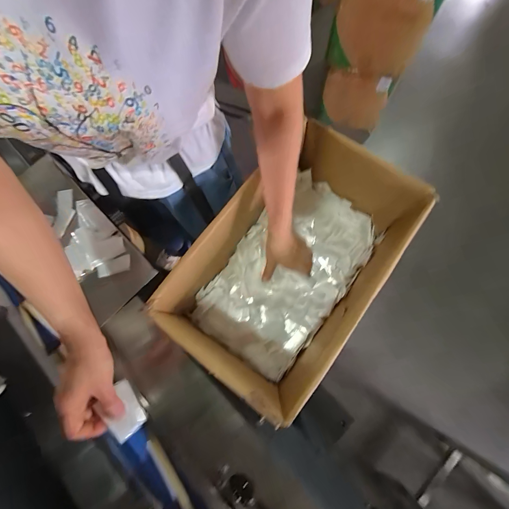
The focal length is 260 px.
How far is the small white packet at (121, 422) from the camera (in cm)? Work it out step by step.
Edges: (115, 382), (142, 426)
True span ≈ 7.2 cm
Span in pixels = √((142 - 115)² + (426 - 382)²) = 52 px
Depth = focal length · true span / span in pixels = 260 · 7.2 / 52 = 36.0 cm
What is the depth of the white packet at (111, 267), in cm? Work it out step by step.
Edges: (97, 272), (130, 260)
True span ≈ 7.0 cm
Span in pixels = √((130 - 97)² + (272 - 260)²) = 35 px
Depth = focal length · true span / span in pixels = 260 · 7.0 / 35 = 52.0 cm
